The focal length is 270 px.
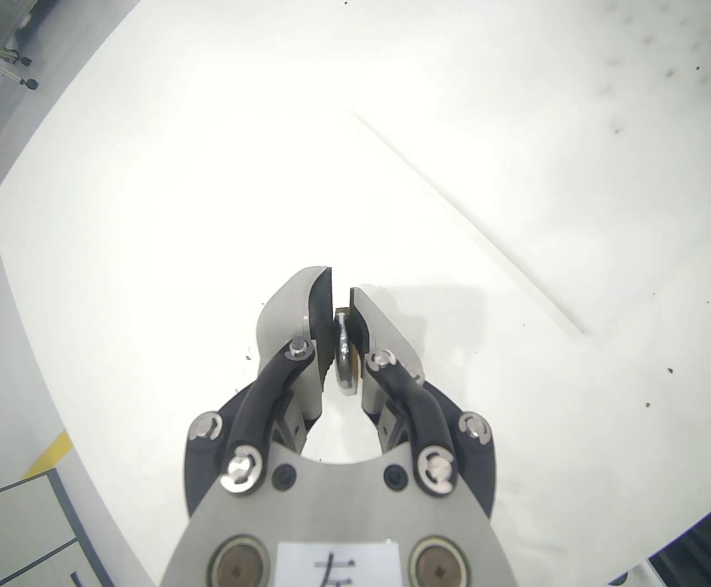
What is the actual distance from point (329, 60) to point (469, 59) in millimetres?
91

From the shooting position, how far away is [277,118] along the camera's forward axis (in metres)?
0.183

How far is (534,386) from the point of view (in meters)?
0.146

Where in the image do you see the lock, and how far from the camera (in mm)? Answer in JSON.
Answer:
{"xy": [344, 361], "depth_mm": 110}

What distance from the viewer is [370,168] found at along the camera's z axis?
0.168 m

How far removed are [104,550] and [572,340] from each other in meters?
0.433

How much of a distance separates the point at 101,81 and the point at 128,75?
3.8 cm

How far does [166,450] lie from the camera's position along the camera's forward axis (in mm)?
203

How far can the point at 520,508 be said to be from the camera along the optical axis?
148 mm

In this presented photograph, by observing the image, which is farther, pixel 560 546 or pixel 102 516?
pixel 102 516

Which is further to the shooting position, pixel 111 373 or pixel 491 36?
pixel 111 373

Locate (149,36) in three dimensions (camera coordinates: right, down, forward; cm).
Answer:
(-17.7, -23.2, 21.5)

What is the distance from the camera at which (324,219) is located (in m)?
0.174

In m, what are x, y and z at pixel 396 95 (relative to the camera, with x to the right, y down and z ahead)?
(0.033, -0.126, 0.164)

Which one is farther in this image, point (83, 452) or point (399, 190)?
point (83, 452)

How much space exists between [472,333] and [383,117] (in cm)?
14.5

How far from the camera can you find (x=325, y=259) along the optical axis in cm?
17.4

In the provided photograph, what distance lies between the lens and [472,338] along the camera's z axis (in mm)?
153
